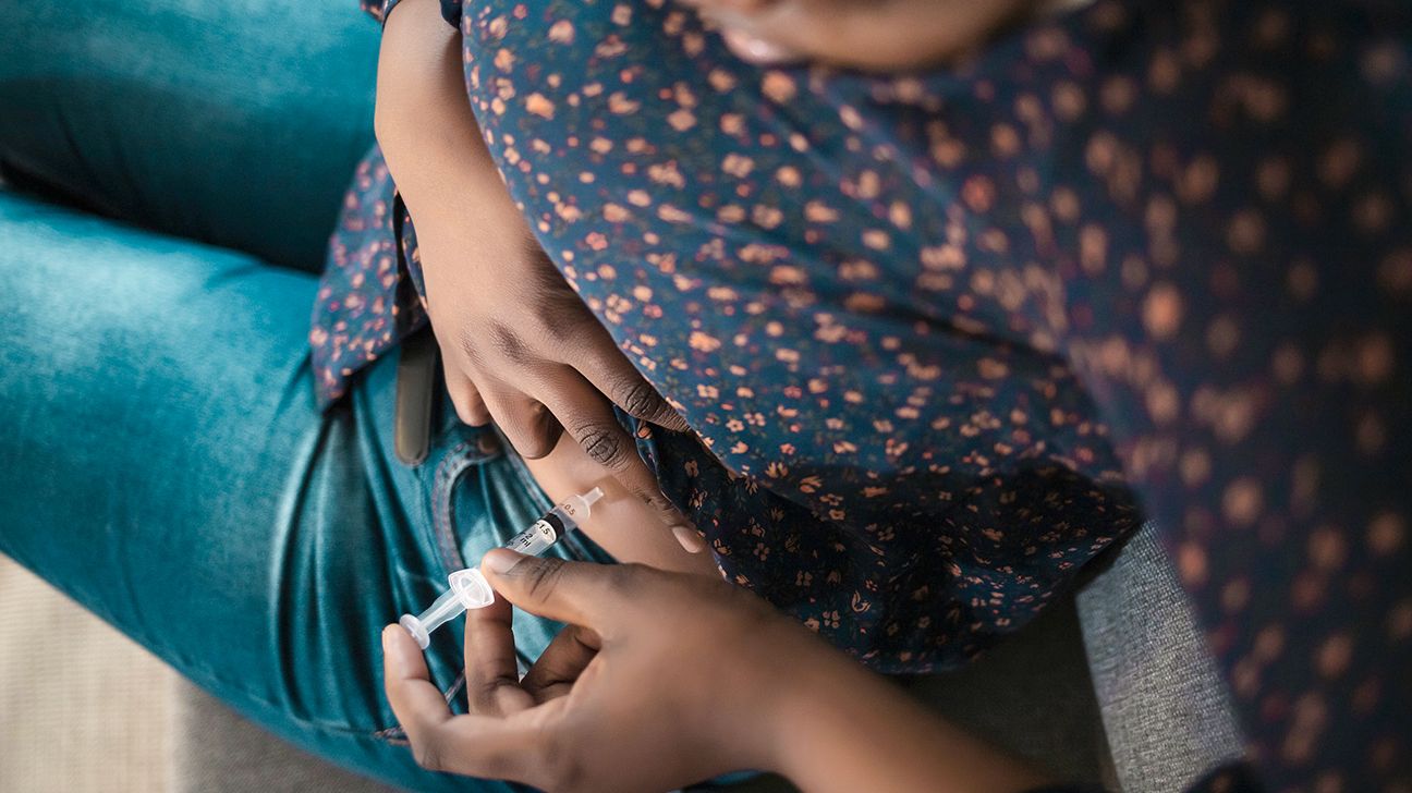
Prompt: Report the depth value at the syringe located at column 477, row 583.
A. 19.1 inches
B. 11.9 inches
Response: A

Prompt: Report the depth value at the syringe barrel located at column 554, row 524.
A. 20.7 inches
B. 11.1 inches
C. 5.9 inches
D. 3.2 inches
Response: A

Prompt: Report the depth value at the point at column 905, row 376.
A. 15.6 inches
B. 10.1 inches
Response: A

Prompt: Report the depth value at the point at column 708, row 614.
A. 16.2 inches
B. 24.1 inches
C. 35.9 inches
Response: A

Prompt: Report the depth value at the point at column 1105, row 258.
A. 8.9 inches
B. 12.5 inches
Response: B

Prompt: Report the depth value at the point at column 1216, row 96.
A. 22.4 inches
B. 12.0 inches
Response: B

